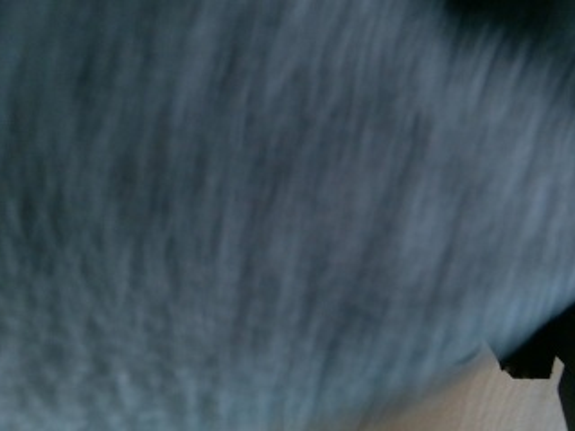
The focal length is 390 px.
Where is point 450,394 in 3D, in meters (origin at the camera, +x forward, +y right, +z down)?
(0.131, 0.055, 0.061)

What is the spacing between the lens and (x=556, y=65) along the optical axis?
0.070 m

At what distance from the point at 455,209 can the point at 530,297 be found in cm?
2.1

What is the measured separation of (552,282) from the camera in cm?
6.8

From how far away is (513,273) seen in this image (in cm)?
6.8

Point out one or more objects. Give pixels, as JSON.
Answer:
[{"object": "grey cloth", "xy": [227, 223]}]

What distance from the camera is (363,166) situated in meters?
0.067

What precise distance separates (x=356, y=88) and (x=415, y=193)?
0.80 inches

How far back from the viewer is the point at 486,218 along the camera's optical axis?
0.220ft

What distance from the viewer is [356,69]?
0.065 m

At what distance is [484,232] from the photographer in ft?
0.220

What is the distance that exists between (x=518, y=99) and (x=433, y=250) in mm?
32

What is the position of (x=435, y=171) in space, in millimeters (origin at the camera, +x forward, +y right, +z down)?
(67, 26, -8)

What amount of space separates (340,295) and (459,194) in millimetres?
27

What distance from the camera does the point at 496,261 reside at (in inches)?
2.65
